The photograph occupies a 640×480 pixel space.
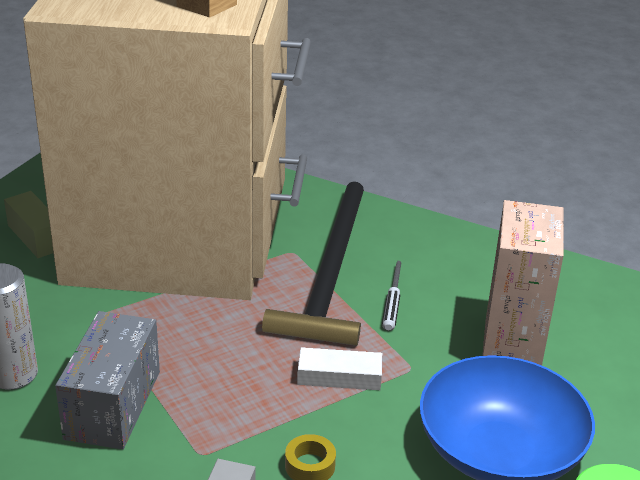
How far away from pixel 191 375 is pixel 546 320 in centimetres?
38.9

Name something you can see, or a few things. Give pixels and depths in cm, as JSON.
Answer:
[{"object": "hammer", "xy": [324, 286], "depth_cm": 128.2}]

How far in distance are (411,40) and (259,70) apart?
8.927 ft

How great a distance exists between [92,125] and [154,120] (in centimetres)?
7.0

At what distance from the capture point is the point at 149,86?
1146 millimetres

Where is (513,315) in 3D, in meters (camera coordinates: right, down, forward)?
(0.207, 0.081, 1.157)

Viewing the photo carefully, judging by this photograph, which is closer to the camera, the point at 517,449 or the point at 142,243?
the point at 517,449

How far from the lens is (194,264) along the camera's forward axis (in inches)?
50.14

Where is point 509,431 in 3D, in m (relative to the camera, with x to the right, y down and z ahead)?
(0.197, 0.199, 1.122)

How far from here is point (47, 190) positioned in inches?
48.53

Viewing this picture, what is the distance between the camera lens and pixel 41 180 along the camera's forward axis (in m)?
1.507

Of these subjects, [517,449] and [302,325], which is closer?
[517,449]

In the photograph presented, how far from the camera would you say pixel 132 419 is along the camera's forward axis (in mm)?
1103

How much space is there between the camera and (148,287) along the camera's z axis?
1.299 m

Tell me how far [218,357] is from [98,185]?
23.8cm

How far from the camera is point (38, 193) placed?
1479 mm

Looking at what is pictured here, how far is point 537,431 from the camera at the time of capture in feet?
3.680

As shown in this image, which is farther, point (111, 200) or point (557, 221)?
point (111, 200)
